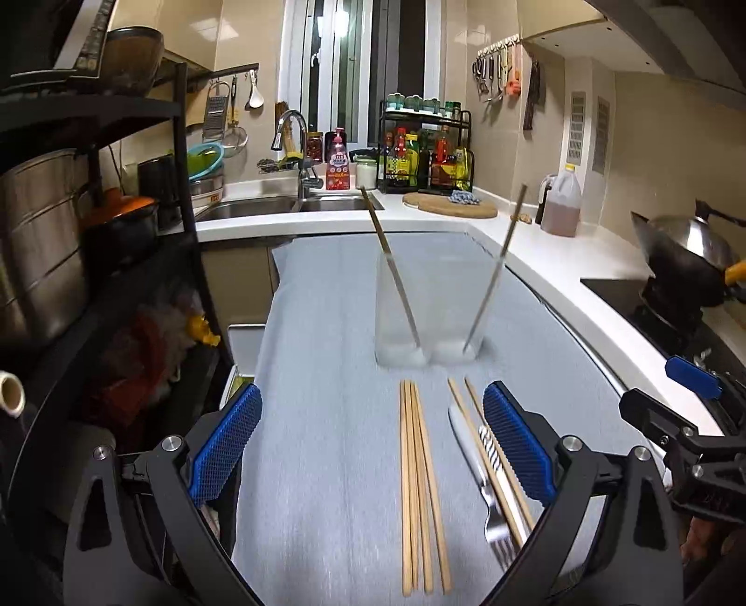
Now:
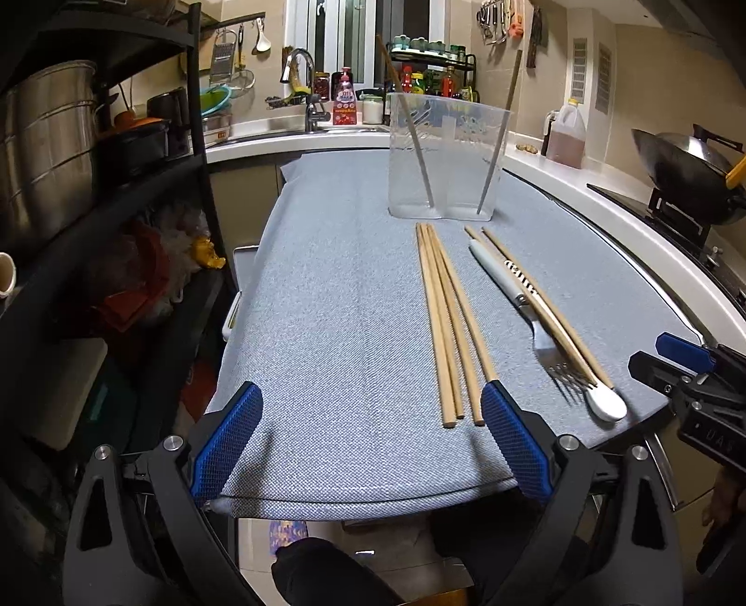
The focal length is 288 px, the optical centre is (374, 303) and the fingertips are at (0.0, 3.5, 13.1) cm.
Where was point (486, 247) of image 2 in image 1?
[464, 413]
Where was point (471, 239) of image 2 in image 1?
[451, 399]
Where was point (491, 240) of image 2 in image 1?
[471, 395]
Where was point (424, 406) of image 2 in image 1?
[390, 581]
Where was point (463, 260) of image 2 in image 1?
[441, 430]
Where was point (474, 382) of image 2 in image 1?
[429, 565]
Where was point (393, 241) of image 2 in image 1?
[377, 412]
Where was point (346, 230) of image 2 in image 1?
[333, 393]
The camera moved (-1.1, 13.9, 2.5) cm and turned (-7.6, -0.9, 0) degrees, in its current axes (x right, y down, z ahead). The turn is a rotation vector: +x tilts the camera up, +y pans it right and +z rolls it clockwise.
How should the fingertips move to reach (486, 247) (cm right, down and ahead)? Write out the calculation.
Match in image 1: (464, 413)
Lens distortion: too large to triangulate
Depth by eye: about 27.4 cm
Right of the camera: about 11.5 cm
Down from the camera: about -5.7 cm
From the fingertips = (right, down, depth) - fingertips = (11.5, -5.7, 27.4) - (0.0, 3.5, 13.1) = (11.5, -9.2, 14.3) cm
Is that point where the fingertips would close? no
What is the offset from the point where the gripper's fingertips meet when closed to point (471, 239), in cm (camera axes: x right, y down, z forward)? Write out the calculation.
Match in image 1: (451, 399)
Lens distortion: too large to triangulate
Depth by eye: about 28.4 cm
Right of the camera: about 10.2 cm
Down from the camera: about -6.7 cm
From the fingertips = (right, down, depth) - fingertips = (10.2, -6.7, 28.4) - (0.0, 3.5, 13.1) = (10.2, -10.2, 15.3) cm
Is that point where the fingertips would close? no
